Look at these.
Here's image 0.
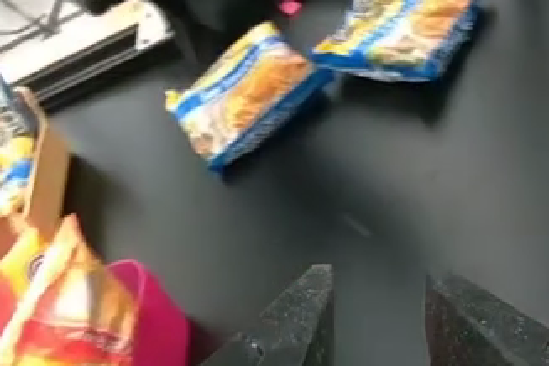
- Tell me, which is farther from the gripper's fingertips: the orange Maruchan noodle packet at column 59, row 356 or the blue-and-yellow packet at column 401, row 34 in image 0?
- the blue-and-yellow packet
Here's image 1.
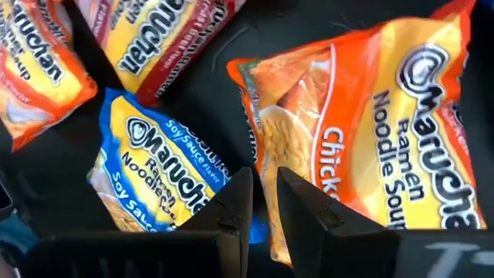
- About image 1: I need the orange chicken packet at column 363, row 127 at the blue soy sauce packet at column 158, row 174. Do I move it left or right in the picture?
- left
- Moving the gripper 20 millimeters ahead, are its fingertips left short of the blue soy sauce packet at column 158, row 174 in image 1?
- yes
